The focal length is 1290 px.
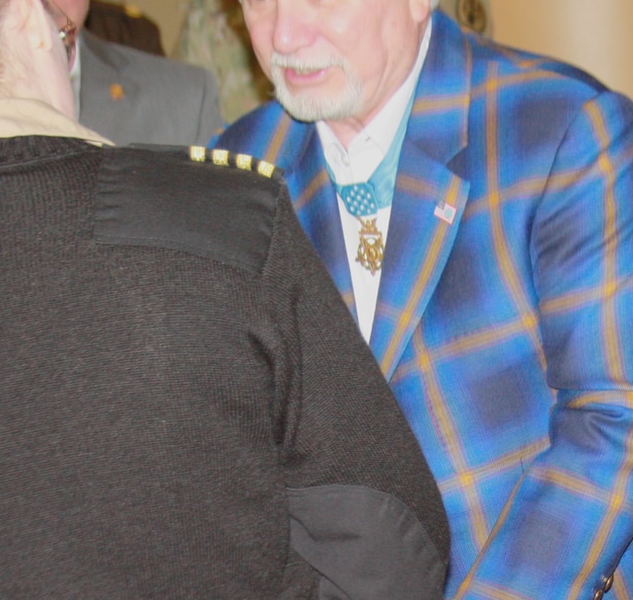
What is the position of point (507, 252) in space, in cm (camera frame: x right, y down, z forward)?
(22, -5, 149)

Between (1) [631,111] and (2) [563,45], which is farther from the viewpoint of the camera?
(2) [563,45]

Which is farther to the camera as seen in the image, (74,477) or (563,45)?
(563,45)

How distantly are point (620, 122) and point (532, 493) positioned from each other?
0.43 m

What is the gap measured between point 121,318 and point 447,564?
0.43 metres

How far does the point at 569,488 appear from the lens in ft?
4.71

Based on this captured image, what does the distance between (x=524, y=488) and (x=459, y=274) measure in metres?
0.26

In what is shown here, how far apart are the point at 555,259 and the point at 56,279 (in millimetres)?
618

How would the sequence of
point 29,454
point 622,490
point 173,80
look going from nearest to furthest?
1. point 29,454
2. point 622,490
3. point 173,80

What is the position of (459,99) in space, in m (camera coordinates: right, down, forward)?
(0.17, -0.24, 1.58)

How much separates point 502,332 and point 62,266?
59 centimetres

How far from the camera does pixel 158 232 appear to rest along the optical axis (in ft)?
3.59

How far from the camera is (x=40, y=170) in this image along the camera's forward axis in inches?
43.6

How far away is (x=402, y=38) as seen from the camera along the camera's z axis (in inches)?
64.6

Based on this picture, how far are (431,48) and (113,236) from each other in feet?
2.25

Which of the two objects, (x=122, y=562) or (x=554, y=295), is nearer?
(x=122, y=562)

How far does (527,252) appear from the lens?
1.49 m

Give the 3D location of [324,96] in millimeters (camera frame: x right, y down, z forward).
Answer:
(10, -252, 1623)

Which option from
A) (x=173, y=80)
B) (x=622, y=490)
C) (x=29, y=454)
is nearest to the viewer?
(x=29, y=454)

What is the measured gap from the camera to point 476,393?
1493mm

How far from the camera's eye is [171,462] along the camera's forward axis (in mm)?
1076

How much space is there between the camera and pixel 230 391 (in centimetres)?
110

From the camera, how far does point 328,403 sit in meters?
1.16
